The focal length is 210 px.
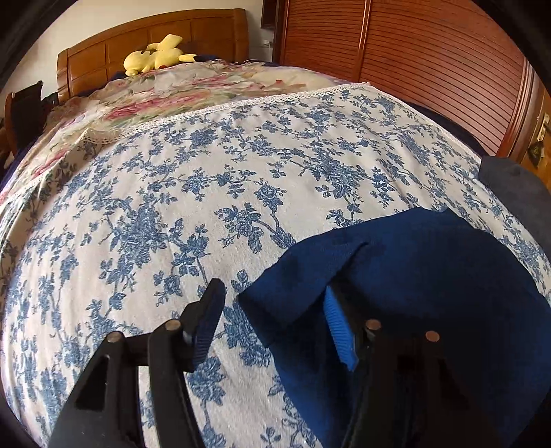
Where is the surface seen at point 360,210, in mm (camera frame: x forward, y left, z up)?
(195, -85, 19)

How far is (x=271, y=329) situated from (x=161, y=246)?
0.112 m

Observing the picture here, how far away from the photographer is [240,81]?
640 millimetres

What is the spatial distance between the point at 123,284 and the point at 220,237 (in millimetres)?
91

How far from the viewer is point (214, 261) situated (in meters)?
0.152

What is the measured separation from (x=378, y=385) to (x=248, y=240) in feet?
0.456

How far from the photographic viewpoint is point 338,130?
1.066ft

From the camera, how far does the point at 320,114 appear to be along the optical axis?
1.212 ft

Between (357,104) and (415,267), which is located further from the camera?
(357,104)

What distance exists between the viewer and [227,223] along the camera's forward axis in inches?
7.02

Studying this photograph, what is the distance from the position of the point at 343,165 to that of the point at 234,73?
901 millimetres

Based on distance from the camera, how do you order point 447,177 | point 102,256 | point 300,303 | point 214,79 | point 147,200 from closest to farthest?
1. point 300,303
2. point 102,256
3. point 147,200
4. point 447,177
5. point 214,79

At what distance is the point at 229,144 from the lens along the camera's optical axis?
273 mm

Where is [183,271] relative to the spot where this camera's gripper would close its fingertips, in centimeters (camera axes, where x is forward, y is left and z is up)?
(1.4, 6.7, 0.4)

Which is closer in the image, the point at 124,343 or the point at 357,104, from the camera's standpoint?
the point at 124,343

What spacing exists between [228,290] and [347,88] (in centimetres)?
58.2

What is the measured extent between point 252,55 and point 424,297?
6.079 feet

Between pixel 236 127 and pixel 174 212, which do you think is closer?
pixel 174 212

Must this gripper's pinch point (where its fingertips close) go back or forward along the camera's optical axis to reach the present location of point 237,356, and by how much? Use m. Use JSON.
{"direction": "back", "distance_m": 0.023}

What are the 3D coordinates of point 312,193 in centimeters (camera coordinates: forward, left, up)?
(20.9, -3.9, 3.6)

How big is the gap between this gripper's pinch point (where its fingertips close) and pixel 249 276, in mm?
23

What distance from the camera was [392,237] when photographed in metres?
0.121

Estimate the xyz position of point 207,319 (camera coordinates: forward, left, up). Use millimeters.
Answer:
(83, 29, -39)

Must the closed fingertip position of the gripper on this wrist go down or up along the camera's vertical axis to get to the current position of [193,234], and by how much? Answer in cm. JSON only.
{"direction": "up", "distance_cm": 3.0}

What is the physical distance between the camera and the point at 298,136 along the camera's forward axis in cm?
30.0

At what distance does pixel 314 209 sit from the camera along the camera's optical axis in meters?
0.194

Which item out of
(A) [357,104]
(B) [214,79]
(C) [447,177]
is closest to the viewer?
(C) [447,177]
